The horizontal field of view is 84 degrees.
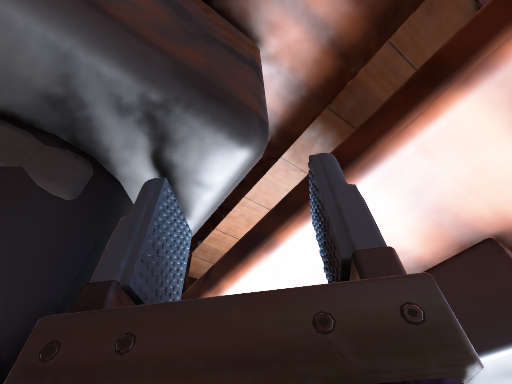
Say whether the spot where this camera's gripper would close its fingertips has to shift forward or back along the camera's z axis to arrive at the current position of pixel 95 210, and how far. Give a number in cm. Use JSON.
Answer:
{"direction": "back", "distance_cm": 1.9}

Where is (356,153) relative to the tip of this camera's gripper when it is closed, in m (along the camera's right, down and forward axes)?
(0.059, -0.023, 0.020)

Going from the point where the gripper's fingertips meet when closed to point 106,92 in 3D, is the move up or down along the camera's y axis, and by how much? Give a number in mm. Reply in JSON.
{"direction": "up", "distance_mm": 39}

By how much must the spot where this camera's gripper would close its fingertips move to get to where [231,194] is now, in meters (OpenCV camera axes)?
(-0.024, 0.000, 0.205)

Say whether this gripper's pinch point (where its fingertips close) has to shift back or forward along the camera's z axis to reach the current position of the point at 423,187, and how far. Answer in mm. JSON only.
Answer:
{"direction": "forward", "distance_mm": 19}

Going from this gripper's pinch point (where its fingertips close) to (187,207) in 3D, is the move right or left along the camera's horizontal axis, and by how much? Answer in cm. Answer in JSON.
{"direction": "left", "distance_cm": 2.9}

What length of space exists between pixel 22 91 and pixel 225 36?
11.4cm

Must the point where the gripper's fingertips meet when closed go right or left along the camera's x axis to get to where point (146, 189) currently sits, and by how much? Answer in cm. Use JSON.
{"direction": "left", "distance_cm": 3.9}

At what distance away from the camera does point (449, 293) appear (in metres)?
0.180

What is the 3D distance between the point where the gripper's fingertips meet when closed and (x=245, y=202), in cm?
106.4

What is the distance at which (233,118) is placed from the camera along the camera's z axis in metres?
0.116

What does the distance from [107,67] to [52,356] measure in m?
0.087

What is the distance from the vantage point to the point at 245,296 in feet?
0.215

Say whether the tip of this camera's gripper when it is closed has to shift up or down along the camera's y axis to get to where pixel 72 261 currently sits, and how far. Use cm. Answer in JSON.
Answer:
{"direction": "down", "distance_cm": 2.1}

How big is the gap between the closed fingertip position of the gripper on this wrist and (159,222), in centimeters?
4.0

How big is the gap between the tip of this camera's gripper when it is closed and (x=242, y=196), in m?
0.209

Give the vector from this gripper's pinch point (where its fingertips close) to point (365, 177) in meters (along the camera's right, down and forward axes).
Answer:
(0.062, -0.010, 0.015)

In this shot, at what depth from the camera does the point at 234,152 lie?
0.397 ft

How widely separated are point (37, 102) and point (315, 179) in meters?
0.107

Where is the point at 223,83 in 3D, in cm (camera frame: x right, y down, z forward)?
(-1.4, -4.6, 12.0)
